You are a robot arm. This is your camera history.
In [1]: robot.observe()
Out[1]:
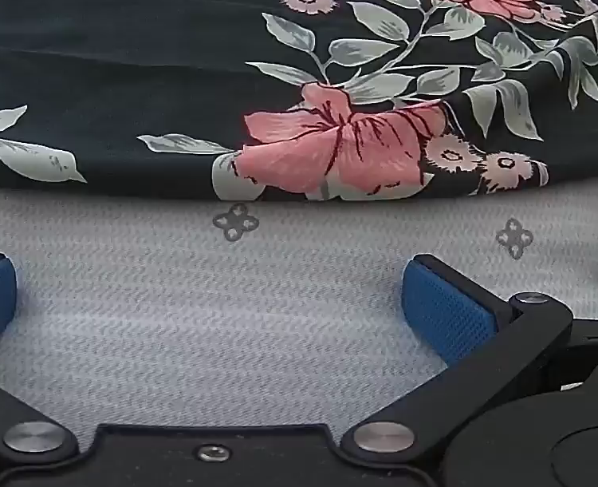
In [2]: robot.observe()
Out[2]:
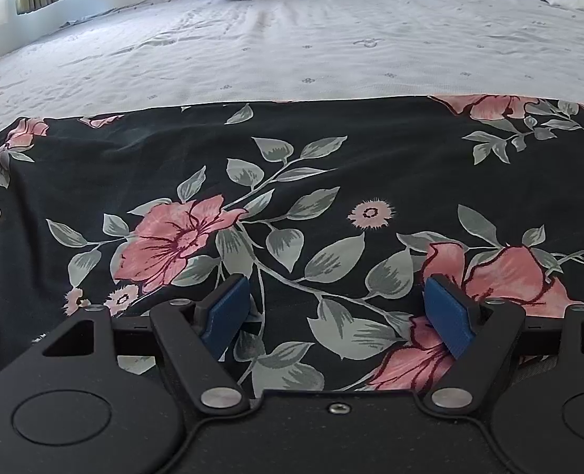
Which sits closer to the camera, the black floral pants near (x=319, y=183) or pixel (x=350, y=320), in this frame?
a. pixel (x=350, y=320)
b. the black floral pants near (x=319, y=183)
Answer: a.
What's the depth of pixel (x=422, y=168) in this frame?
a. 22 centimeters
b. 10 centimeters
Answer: a.
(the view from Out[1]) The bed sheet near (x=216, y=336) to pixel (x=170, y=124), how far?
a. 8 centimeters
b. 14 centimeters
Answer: a.
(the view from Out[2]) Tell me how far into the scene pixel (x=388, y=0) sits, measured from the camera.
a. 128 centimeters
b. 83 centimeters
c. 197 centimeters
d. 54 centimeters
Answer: b.
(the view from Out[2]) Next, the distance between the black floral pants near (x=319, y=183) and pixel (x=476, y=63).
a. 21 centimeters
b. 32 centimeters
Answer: b.
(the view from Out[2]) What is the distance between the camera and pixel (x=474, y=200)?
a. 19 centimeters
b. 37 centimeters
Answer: a.
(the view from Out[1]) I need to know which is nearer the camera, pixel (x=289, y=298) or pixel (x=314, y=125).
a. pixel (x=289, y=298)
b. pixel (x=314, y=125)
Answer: a.
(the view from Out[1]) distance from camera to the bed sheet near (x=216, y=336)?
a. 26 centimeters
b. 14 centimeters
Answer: b.
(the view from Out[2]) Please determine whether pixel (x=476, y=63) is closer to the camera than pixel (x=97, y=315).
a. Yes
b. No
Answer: b.
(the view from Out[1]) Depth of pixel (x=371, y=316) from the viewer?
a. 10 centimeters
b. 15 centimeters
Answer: b.
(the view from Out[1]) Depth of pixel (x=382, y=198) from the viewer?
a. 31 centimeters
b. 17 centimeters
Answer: b.
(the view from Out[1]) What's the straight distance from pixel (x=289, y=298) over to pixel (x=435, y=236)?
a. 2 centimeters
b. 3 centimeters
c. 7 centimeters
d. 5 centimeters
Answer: d.
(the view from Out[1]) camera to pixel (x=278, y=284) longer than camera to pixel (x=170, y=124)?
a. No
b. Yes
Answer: a.
